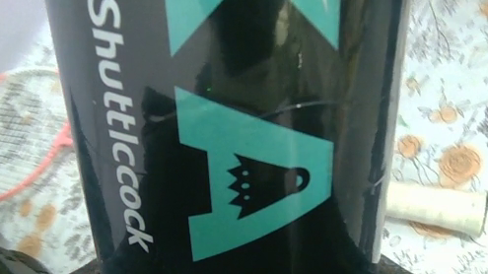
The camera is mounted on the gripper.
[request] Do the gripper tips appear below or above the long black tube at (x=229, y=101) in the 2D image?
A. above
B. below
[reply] B. below
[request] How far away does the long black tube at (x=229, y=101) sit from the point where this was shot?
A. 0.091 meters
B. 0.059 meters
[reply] B. 0.059 meters
